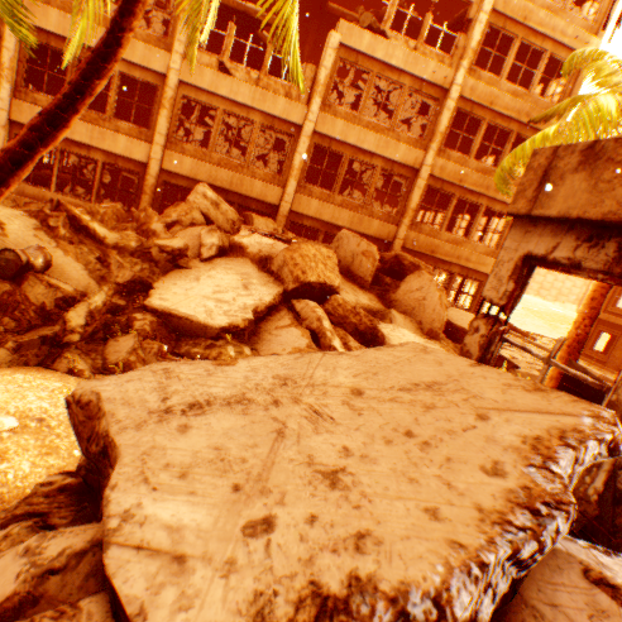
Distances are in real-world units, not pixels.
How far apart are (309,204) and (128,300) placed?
9.26m

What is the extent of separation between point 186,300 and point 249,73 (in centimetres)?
1005

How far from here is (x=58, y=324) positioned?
21.3 ft

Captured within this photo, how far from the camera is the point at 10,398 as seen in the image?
178 inches

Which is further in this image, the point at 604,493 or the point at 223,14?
the point at 223,14

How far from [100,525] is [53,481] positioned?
1980mm

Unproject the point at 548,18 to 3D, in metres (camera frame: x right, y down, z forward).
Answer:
(8.83, -10.99, 16.22)

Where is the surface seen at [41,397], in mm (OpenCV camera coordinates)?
(-3398, 1090, 4812)

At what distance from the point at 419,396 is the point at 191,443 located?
57.5 inches

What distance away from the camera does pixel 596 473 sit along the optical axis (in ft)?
10.00

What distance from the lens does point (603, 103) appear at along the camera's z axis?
37.9 feet

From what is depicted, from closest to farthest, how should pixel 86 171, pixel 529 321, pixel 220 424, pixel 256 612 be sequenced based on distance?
pixel 256 612, pixel 220 424, pixel 86 171, pixel 529 321

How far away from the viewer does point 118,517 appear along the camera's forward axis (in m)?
1.63

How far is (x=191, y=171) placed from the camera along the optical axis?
1478 cm

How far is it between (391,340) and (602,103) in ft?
29.1

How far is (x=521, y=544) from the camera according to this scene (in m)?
1.63

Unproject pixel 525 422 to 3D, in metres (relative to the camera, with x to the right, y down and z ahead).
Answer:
(1.23, 0.65, 2.42)

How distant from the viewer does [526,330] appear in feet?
122

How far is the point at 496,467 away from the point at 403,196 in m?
16.1

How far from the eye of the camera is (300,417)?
240cm

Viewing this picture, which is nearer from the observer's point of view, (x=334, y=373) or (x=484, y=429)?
(x=484, y=429)

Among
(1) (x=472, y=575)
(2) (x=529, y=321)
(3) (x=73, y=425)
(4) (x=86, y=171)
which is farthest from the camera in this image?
(2) (x=529, y=321)

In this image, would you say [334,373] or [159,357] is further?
[159,357]
